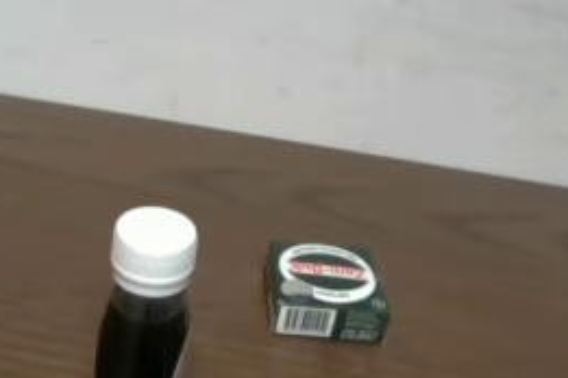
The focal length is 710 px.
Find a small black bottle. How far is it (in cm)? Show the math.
Position in the image: (142, 337)
Edges: (98, 339), (184, 349)
Size in the image = sqrt((184 - 98)**2 + (349 - 339)**2) = 87 px
Real size ~ 3.2 cm
Depth = focal length * real size / size in the image = 710 * 3.2 / 87 = 26.1 cm
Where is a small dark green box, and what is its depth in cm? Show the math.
Position in the image: (327, 296)
Edges: (265, 285), (387, 297)
Size in the image = sqrt((387 - 265)**2 + (297 - 285)**2) = 123 px
Real size ~ 6.6 cm
Depth = focal length * real size / size in the image = 710 * 6.6 / 123 = 38.1 cm
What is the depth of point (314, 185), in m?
0.55
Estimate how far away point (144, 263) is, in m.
0.24
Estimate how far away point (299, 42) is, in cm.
56.5
